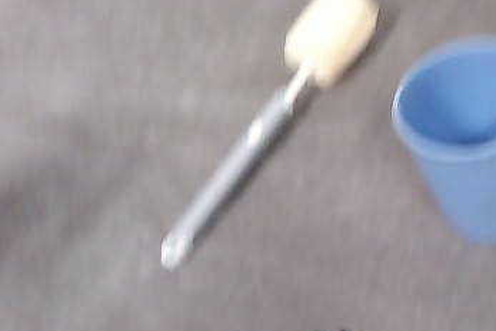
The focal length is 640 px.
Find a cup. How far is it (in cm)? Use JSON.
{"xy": [470, 105], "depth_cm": 38.0}
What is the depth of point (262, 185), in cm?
49.8
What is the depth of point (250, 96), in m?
0.561
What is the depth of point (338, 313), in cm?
41.5
